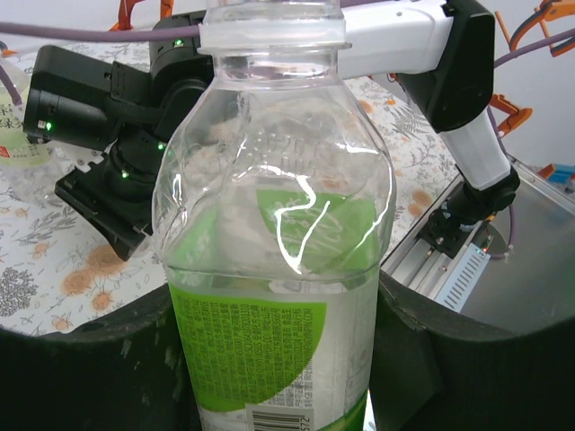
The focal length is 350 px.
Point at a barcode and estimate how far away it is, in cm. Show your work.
Position in the image: (266, 417)
Edge pixels: (249, 418), (312, 418)
Apparent size = 312 - 249 = 63 px
Actual size ≈ 1.5 cm
Depth = focal length * actual size / apparent size = 350 * 1.5 / 63 = 8.3 cm
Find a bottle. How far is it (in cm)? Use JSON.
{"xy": [274, 199], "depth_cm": 7.1}
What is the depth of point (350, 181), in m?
0.075
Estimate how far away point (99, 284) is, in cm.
42.1
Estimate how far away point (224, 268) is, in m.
0.071
